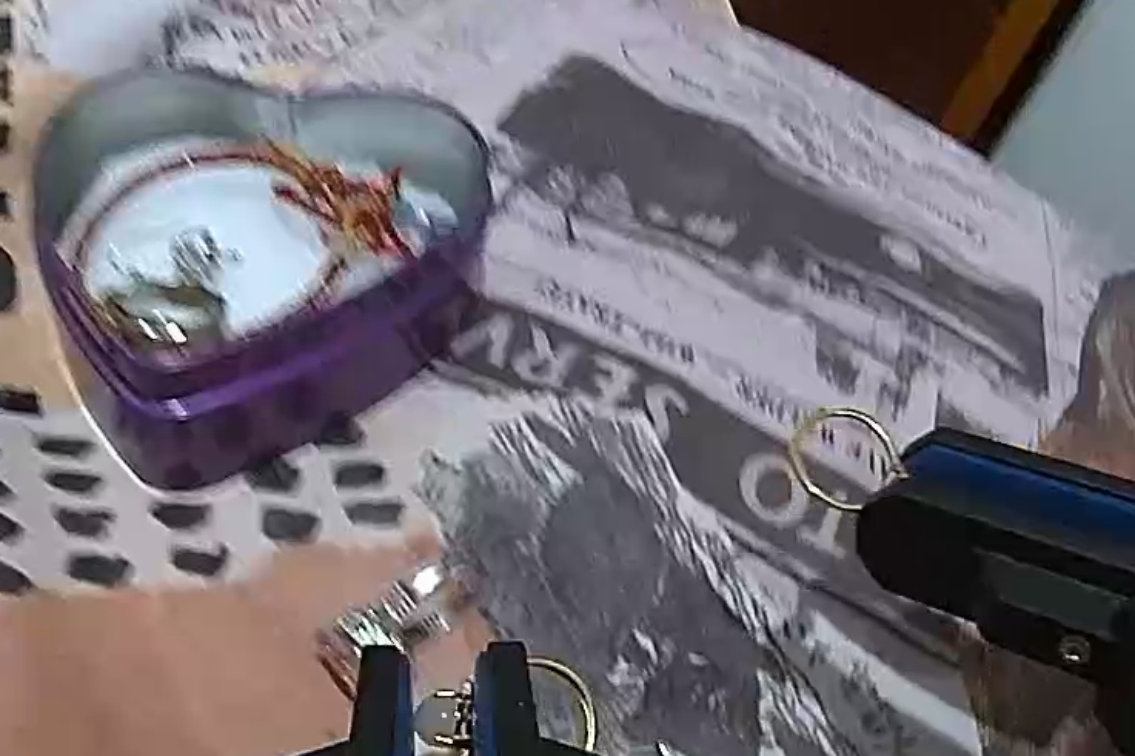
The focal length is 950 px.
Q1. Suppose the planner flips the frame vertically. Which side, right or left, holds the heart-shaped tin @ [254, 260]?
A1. Left

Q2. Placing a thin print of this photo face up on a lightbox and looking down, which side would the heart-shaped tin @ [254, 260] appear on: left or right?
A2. Left

